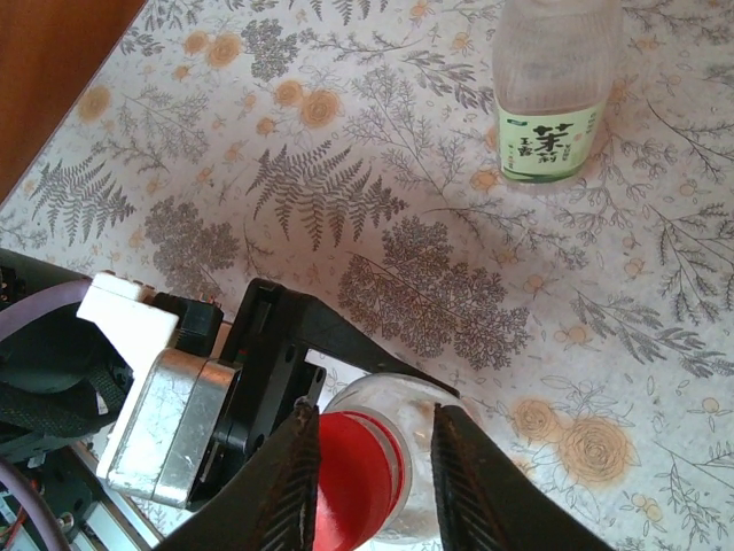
Give the two-axis move, ignoring depth, that centers the gripper on the red cap located at (360, 482). I need it in mm. Reply in plain English. -> I'd say 4 millimeters to the left and 16 millimeters down.
Which vertical adjustment, up or down in the camera picture, aims the jaws straight at the labelled bottle located at (556, 48)? Reply in plain English. -> In the picture, up.
How far to go forward till I'm level with the green-yellow label located at (541, 148)? I need it in mm. Reply in plain English. -> 208 millimeters more.
Side offset from my fingertips to the green-yellow label located at (541, 148)? I need it in mm. Reply in plain English. -> Estimate: 103 millimeters to the right.
Do we move right or left to line up with the labelled bottle located at (556, 48)? Reply in plain English. -> From what I can see, right.
